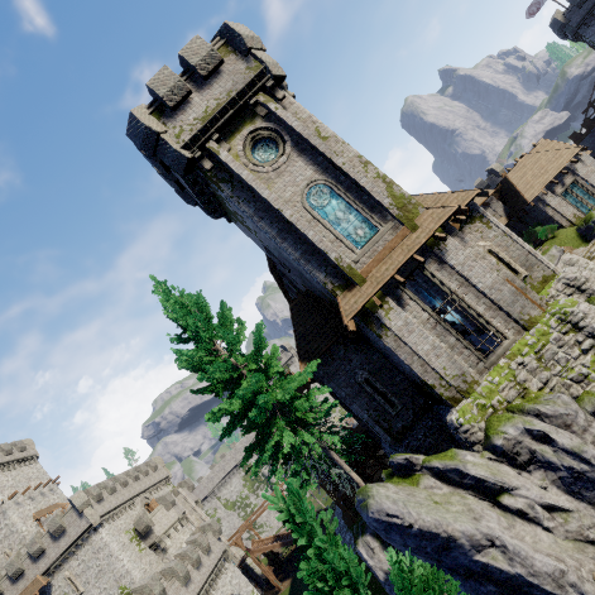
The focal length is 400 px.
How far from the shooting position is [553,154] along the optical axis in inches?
1475

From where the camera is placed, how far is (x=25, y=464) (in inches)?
2234

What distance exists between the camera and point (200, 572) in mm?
35499

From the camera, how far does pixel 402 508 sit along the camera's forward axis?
13.9m

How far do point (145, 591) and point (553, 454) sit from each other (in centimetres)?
2970

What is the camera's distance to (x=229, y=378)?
16.9 metres

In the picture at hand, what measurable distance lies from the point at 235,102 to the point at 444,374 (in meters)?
15.8

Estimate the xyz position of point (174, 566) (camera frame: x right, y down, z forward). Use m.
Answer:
(-10.14, 22.27, 32.71)

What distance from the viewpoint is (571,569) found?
39.0ft

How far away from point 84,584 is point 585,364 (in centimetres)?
5034

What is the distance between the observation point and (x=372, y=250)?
18.2 metres

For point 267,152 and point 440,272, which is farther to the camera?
point 267,152

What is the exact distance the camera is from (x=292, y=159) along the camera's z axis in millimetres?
19373

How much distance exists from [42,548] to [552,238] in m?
58.7

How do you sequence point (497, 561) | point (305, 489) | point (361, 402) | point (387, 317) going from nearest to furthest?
1. point (305, 489)
2. point (497, 561)
3. point (387, 317)
4. point (361, 402)

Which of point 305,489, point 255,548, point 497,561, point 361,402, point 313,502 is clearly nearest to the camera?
point 305,489

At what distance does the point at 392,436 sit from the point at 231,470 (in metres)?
64.2

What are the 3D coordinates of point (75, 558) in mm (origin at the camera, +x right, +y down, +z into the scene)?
(-23611, 27761, 41874)

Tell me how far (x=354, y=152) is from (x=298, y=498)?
16774 mm

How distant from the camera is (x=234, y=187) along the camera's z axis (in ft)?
64.1

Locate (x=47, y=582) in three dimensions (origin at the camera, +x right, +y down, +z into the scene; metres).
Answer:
(-26.47, 30.20, 41.61)

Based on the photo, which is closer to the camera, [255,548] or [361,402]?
[361,402]

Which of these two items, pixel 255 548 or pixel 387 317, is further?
pixel 255 548
